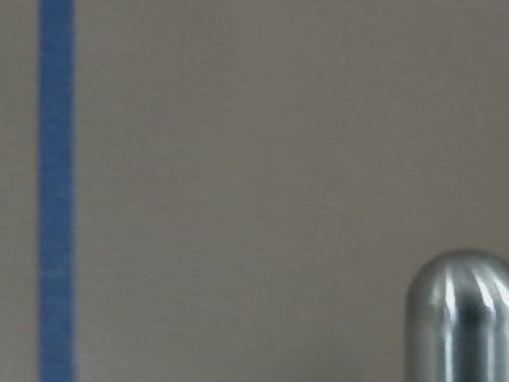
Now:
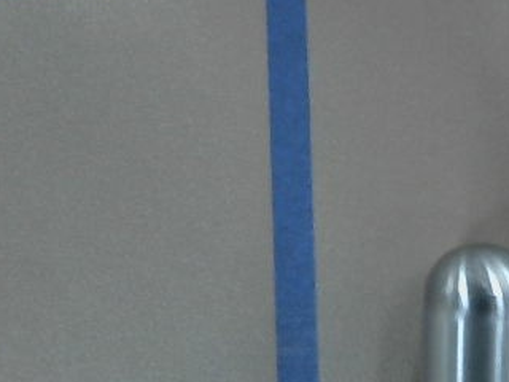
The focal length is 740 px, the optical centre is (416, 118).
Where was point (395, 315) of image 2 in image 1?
[136, 243]
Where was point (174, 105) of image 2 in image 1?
out of view
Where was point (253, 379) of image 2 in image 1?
[11, 295]
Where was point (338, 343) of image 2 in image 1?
[86, 265]
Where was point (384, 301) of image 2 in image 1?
[127, 231]
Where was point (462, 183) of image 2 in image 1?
[198, 134]
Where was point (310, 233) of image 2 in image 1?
[67, 172]
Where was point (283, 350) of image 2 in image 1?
[38, 271]
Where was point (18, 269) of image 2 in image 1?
out of view
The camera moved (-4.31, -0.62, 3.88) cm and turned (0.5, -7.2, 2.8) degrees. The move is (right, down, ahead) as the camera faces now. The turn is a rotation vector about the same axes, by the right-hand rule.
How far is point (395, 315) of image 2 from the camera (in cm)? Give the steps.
Same point in image 1: (136, 243)
Lens distortion: small
Without the rotation = (136, 243) rotated by (-0.5, 7.2, -2.8) degrees = (244, 256)
Parallax in x = 244 − 395 = -151 px
Pixels from centre = 244 − 416 = -172 px
Depth = (focal length × move right − pixels from centre × move ahead) ÷ parallax = (740 × (-4.31) − (-172) × 3.88) ÷ (-151) = (-3189.4 − (-667.36)) ÷ (-151) = -2522.04 ÷ (-151) = 16.7 cm
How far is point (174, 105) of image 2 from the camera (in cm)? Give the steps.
Same point in image 1: out of view, so can't triangulate
Depth by eye ≈ 17.6 cm
